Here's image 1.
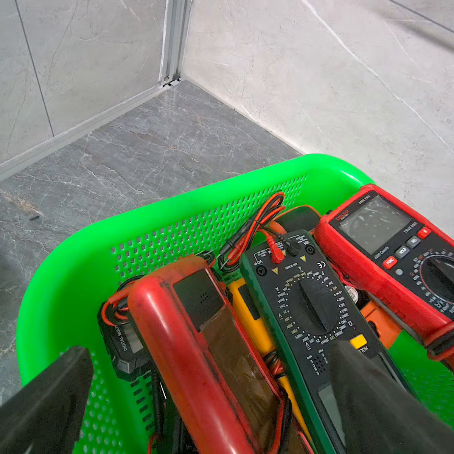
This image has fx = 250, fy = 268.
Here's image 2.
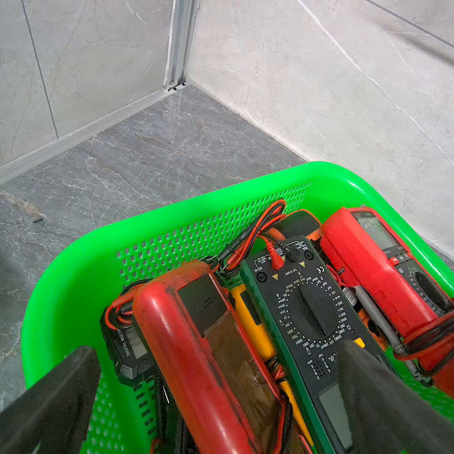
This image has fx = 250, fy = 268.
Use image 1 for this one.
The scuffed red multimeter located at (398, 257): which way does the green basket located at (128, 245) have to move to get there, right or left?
right
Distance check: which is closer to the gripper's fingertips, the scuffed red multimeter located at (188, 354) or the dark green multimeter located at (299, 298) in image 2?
the scuffed red multimeter
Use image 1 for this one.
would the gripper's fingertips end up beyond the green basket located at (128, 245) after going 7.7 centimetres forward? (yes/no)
no
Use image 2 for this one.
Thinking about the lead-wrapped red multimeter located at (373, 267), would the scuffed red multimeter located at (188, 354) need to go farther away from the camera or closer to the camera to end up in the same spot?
farther
